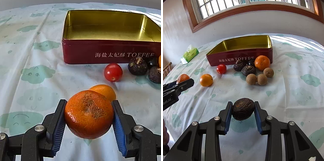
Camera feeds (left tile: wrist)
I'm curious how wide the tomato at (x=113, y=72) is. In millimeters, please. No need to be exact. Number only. 30
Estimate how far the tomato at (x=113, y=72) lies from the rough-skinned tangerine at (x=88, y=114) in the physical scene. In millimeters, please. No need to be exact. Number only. 122
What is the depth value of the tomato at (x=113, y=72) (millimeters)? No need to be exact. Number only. 205
